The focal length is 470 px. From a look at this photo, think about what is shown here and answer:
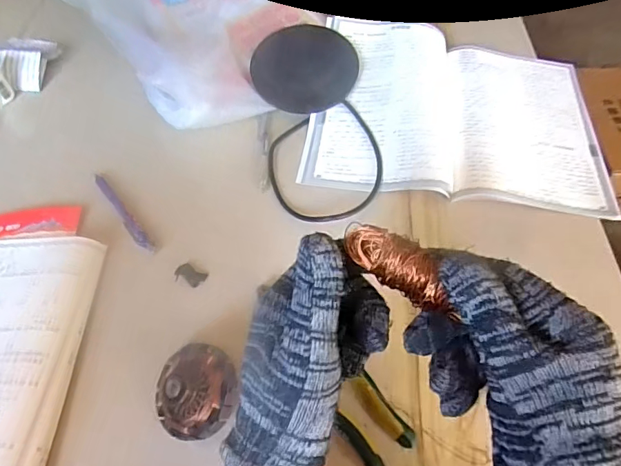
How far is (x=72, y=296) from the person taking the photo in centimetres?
46.0

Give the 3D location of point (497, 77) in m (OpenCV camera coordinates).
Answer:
(0.257, -0.215, 0.650)

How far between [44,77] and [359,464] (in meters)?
0.65

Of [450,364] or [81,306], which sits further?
[81,306]

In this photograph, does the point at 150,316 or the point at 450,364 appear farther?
the point at 150,316

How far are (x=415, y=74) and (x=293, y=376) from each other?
0.51m

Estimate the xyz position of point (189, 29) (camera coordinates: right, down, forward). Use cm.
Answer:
(-17.3, -29.1, 67.2)

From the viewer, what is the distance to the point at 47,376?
0.41m

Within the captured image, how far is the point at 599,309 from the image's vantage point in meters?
0.47

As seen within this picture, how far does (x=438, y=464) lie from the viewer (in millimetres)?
388

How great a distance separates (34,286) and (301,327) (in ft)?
1.16

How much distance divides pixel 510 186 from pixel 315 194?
8.70 inches

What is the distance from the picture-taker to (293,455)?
0.730ft

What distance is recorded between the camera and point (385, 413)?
402mm

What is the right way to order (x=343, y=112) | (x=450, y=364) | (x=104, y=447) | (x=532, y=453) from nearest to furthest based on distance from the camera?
(x=532, y=453) → (x=450, y=364) → (x=104, y=447) → (x=343, y=112)

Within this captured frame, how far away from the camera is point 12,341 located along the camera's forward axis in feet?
1.41

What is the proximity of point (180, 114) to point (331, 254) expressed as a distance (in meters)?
0.40

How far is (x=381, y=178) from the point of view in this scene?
55.1 cm

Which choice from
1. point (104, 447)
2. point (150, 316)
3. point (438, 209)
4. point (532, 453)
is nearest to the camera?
point (532, 453)

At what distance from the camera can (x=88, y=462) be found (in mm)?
392

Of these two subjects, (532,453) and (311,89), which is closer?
(532,453)

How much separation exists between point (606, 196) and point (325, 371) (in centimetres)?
47.2

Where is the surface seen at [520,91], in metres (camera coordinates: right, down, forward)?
(0.285, -0.193, 0.640)
